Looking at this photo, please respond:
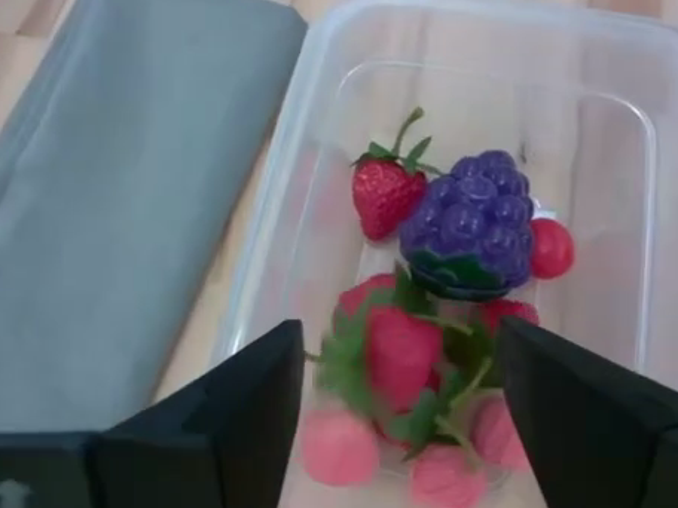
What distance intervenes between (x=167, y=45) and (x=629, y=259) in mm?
233

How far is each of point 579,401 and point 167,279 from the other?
0.574 feet

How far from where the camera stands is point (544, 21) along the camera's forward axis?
0.14 metres

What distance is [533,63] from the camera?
0.506 ft

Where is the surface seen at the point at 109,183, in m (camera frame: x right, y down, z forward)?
(-0.104, -0.032, 0.221)

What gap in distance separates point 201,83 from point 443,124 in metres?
0.12

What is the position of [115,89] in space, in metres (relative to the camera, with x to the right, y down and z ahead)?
(-0.106, -0.078, 0.229)

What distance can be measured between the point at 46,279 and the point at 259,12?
0.15 m

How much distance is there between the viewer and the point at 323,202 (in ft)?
0.72

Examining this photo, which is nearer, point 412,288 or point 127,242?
point 412,288

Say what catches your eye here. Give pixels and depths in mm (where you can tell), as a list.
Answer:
- dark purple berry [470, 225]: 160 mm
- clear tupperware [317, 146]
- strawberry [402, 352]: 149 mm

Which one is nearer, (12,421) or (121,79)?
(12,421)

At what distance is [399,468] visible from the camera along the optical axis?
0.615ft

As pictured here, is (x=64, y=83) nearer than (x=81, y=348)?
No

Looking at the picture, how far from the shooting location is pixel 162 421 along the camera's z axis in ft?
0.20

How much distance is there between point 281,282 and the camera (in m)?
0.13

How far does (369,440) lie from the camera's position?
169 mm

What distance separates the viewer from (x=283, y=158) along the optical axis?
133mm
